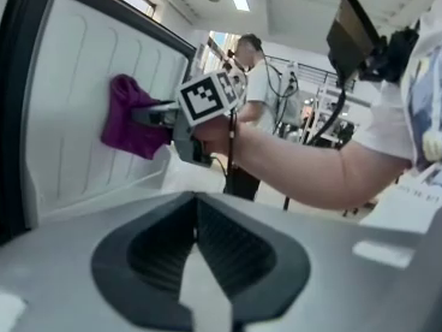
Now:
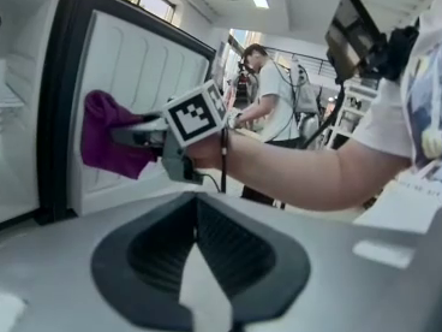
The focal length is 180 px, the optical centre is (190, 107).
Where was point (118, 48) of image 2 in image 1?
[80, 39]
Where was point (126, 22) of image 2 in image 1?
[92, 9]
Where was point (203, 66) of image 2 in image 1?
[182, 65]
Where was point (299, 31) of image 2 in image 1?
[279, 36]
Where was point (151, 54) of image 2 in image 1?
[122, 48]
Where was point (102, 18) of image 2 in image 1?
[62, 3]
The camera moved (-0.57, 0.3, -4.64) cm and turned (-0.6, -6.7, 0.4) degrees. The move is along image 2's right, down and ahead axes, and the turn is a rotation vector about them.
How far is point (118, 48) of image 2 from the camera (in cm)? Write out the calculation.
In image 1: (80, 39)
Lens distortion: too large to triangulate
Estimated depth ≈ 29.1 cm
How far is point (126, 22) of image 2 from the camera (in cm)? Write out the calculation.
In image 1: (92, 9)
Lens distortion: too large to triangulate
Estimated depth ≈ 28.3 cm
